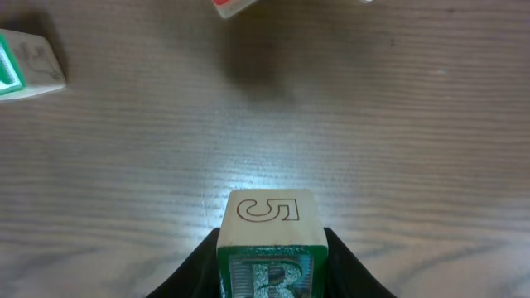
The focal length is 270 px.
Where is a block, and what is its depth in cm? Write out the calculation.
Pixel: (271, 241)
Endpoints: (217, 243), (326, 243)
Apparent span = 326 - 217 = 109 px
True span ~ 2.9 cm
Distance = focal length * true span / apparent span = 270 * 2.9 / 109 = 7.2 cm
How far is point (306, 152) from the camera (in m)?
0.18
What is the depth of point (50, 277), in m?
0.20
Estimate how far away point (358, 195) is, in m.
0.19
